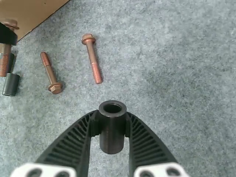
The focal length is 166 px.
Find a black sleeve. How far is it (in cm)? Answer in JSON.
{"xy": [111, 129], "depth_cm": 11.7}
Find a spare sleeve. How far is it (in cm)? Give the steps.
Pixel: (10, 84)
Endpoints: (8, 95), (13, 73)
Apparent size = √((13 - 8)² + (95 - 73)²) = 23 px
Actual size ≈ 3.4 cm
Distance from the camera = focal length · actual size / apparent size = 166 · 3.4 / 23 = 24.5 cm
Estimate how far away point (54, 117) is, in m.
0.241
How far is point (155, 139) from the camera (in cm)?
9.7
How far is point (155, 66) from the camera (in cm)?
22.4
